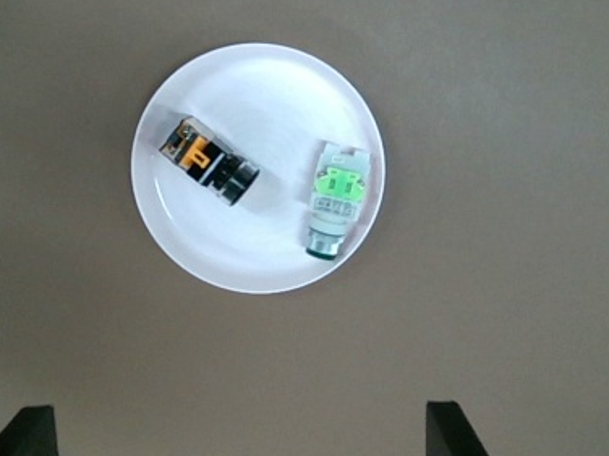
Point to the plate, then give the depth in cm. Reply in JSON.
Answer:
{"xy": [248, 257], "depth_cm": 47.8}

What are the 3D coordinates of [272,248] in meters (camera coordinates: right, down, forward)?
(-0.024, 0.015, 0.477)

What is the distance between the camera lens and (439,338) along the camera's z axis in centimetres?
49.9

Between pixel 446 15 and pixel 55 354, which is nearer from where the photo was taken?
pixel 446 15

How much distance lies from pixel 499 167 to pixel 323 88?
5.62 inches

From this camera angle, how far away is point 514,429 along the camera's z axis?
20.40 inches

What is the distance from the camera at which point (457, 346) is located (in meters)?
0.501

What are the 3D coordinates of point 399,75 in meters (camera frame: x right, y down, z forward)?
(0.068, -0.110, 0.448)

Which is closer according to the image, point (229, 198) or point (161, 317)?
point (229, 198)

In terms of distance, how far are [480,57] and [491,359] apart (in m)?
0.234

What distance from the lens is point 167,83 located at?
0.434m

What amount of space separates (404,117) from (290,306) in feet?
0.554

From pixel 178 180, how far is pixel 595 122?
0.306 metres

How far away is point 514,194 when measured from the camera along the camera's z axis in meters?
0.469

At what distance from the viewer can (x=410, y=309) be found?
0.493m

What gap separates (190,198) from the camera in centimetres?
46.7

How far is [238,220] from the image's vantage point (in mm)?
472

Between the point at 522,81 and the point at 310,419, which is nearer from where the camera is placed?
the point at 522,81
